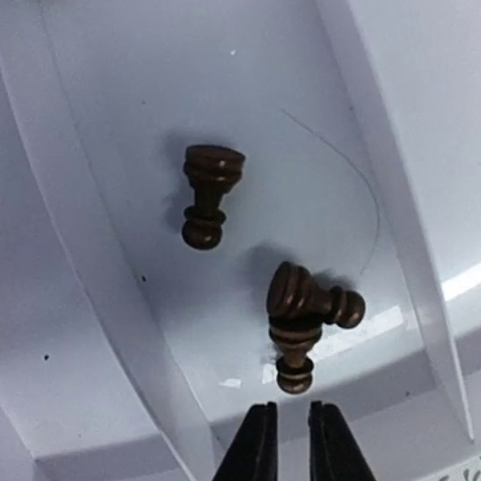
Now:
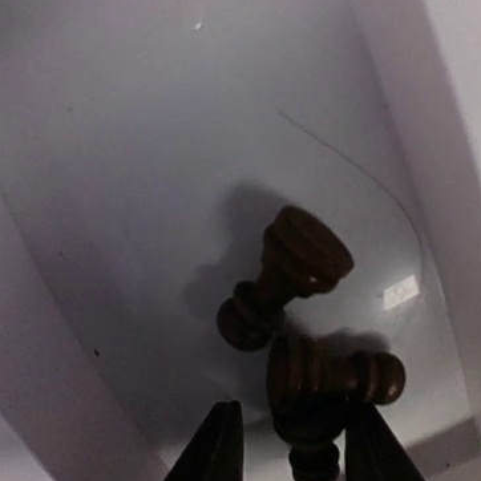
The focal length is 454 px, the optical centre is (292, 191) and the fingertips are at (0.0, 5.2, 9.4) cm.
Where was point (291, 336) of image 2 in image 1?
[292, 264]
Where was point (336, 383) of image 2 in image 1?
[316, 304]
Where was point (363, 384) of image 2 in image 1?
[335, 308]
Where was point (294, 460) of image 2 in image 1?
[280, 365]
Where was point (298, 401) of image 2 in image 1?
[288, 310]
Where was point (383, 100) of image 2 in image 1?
[351, 103]
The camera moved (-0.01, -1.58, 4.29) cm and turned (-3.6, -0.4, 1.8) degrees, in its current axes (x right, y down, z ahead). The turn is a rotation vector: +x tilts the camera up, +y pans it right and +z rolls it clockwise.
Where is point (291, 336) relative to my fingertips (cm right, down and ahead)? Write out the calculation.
Same point in image 1: (292, 264)
Lens distortion: small
With the camera's turn undone = (292, 264) rotated by (3.6, 0.4, -1.8) degrees = (297, 235)
Parallax in y = 235 − 336 = -101 px
Pixels from centre = 235 − 191 = 44 px
Depth = (focal length × move down − pixels from centre × move ahead) / parallax = (454 × (-1.58) − 44 × 4.29) / (-101) = (-717.32 − 188.76) / (-101) = -906.08 / (-101) = 9.0 cm
Right of the camera = (x − centre x) × depth / focal length = (291 − 292) × 9.0 / 454 = 0.0 cm
Down from the camera = (y − centre y) × depth / focal length = (336 − 191) × 9.0 / 454 = 2.9 cm
Offset = (right, down, depth) − fingertips = (0.0, 2.9, 9.0) − (0.0, 5.2, 9.4) = (0.0, -2.3, -0.4) cm
Is that point where the fingertips would close? no
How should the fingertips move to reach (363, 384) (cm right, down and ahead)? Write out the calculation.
Same point in image 1: (335, 308)
Lens distortion: too large to triangulate
Depth by eye ≈ 8.6 cm
Right of the camera ≈ 1.4 cm
Down from the camera ≈ 3.9 cm
Offset = (right, down, depth) − fingertips = (1.4, 3.9, 8.6) − (0.0, 5.2, 9.4) = (1.4, -1.3, -0.8) cm
Is that point where the fingertips would close? maybe
